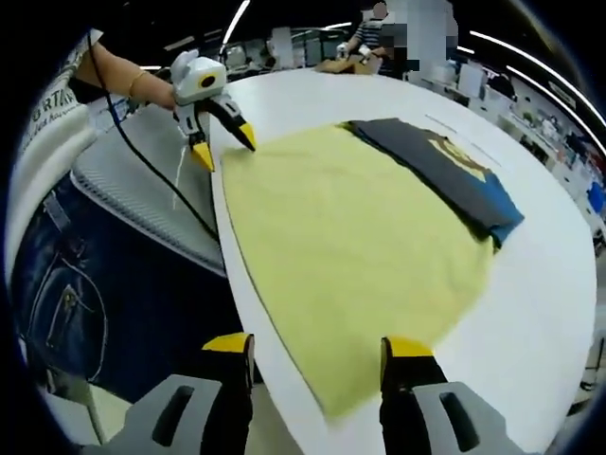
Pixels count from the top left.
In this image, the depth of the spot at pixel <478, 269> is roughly 14.9 centimetres.
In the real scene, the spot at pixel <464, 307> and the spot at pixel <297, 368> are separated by 14.6 centimetres, point to point.
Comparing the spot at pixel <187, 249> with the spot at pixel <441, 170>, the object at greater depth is the spot at pixel <441, 170>.
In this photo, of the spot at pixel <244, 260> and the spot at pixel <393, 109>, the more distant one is the spot at pixel <393, 109>.
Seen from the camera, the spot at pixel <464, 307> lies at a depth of 13.2 centimetres.
